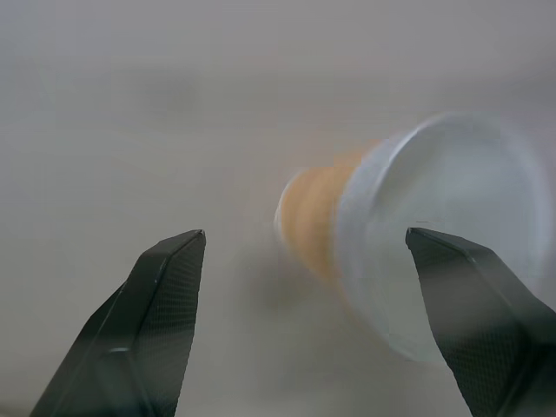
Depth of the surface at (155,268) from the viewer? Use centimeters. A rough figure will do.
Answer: The surface at (155,268) sits about 7 centimeters away.
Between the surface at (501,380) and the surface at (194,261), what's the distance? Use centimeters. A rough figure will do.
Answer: Close to 7 centimeters.
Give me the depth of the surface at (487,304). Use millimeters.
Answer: Close to 67 millimeters.
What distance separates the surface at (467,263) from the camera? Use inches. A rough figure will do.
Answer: Estimated at 3 inches.
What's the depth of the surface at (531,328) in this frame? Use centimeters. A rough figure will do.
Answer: It's 6 centimeters away.
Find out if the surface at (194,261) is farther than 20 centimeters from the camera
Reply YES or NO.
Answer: NO
